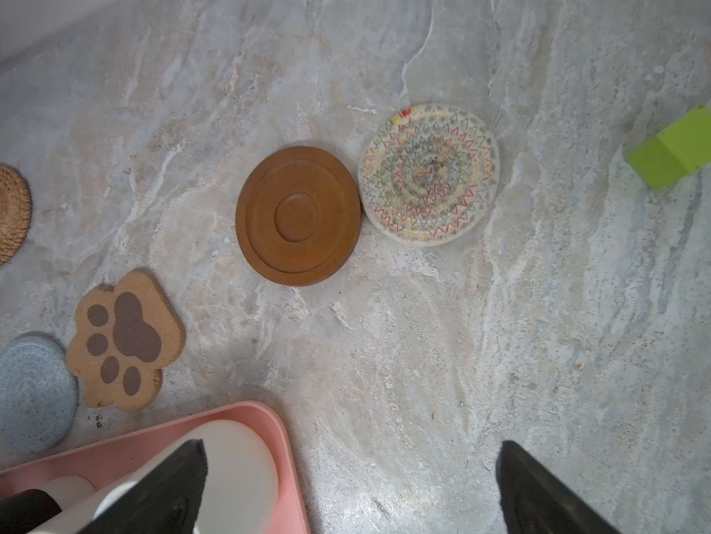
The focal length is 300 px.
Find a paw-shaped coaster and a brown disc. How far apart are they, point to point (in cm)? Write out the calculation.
Paw-shaped coaster: pixel (129, 338), depth ≈ 27.8 cm
Brown disc: pixel (298, 216), depth ≈ 25.4 cm
Gap in the image plane ≈ 18.9 cm
Depth gap = 27.8 - 25.4 = 2.4 cm
Total distance = sqrt(gap in the image plane^2 + depth gap^2) = sqrt(18.9^2 + 2.4^2) = 19.1 cm
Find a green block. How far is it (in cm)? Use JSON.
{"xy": [695, 139], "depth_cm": 18.1}
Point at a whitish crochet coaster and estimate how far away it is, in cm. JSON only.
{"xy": [34, 386], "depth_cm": 29.9}
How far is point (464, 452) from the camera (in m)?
0.221
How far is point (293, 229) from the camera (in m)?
0.254
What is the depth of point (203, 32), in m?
0.288
